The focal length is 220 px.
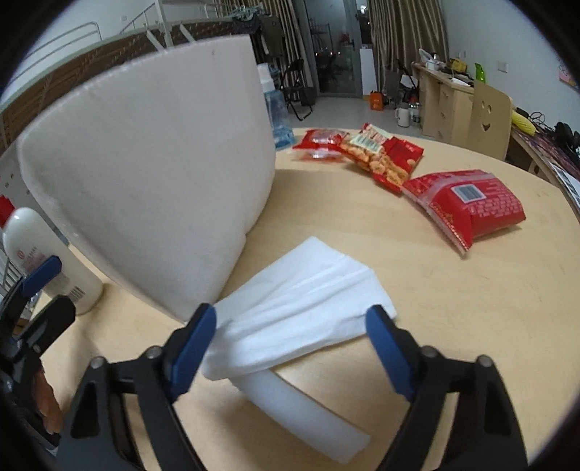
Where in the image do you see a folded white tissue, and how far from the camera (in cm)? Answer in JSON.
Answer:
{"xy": [305, 319], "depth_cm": 11.9}

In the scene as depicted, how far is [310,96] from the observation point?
2632 millimetres

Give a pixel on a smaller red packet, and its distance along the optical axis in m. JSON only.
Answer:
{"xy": [319, 141], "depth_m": 0.243}

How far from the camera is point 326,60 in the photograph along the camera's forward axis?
248.1 cm

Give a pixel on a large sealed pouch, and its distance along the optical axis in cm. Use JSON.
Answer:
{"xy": [471, 207], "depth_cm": 12.9}

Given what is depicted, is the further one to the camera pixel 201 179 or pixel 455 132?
pixel 455 132

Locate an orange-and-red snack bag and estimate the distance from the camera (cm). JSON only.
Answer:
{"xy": [381, 156], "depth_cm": 20.7}

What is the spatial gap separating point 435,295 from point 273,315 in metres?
0.11

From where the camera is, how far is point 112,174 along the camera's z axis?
6.6cm

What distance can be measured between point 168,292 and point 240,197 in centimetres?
9.0

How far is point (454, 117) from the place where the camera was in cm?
90.1

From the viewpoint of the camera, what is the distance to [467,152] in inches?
9.47

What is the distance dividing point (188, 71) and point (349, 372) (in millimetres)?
195

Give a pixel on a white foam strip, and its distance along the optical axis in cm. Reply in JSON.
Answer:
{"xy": [308, 417], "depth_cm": 9.3}

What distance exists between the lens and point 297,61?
179.6 centimetres

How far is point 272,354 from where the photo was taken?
0.11 m

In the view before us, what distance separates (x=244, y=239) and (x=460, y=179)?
0.672 feet

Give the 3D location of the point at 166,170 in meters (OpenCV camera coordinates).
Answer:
(-0.062, -0.038, 0.095)

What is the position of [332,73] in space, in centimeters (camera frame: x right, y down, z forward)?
(66.1, -268.6, 262.9)

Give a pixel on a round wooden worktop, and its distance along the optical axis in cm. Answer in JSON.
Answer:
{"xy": [471, 319], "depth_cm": 11.2}

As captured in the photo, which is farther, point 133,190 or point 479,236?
point 479,236

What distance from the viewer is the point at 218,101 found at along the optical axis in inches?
4.49

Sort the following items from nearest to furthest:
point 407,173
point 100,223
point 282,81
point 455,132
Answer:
1. point 100,223
2. point 407,173
3. point 455,132
4. point 282,81
